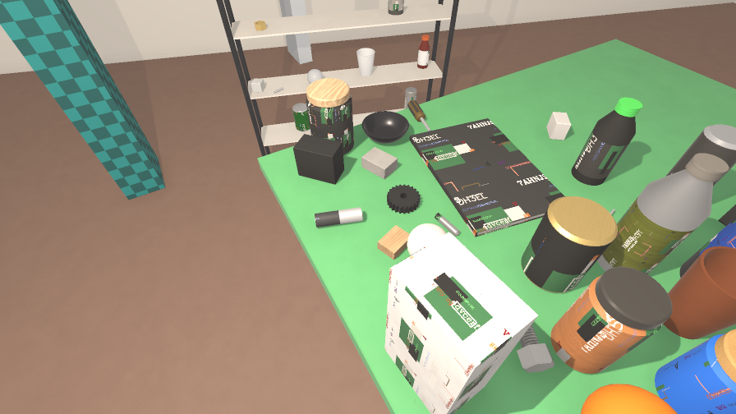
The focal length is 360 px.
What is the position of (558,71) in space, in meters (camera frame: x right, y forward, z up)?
(0.451, 0.854, 0.319)

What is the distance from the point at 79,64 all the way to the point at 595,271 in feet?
5.550

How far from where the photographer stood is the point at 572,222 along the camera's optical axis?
40.5 cm

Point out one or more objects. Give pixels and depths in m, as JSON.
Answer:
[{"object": "bowl", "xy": [385, 126], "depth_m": 0.706}, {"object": "block", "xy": [393, 242], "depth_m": 0.505}, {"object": "box", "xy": [450, 323], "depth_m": 0.260}]

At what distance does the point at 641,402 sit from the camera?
315 mm

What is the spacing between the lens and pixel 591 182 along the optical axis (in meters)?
0.595

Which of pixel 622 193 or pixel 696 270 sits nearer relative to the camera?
pixel 696 270

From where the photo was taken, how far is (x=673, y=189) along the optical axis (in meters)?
0.387

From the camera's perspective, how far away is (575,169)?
60.7cm

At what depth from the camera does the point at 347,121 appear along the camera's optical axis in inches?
23.97

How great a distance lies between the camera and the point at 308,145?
0.580 m

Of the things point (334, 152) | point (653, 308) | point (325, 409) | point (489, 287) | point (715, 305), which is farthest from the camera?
point (325, 409)

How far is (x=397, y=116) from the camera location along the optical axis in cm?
69.8

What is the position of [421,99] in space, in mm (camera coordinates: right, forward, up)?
(345, 2320, 687)

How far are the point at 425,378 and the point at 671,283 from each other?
37.5 centimetres

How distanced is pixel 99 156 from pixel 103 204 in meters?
0.296

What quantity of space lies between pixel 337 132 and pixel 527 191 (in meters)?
0.324

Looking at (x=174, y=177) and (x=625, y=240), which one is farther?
(x=174, y=177)
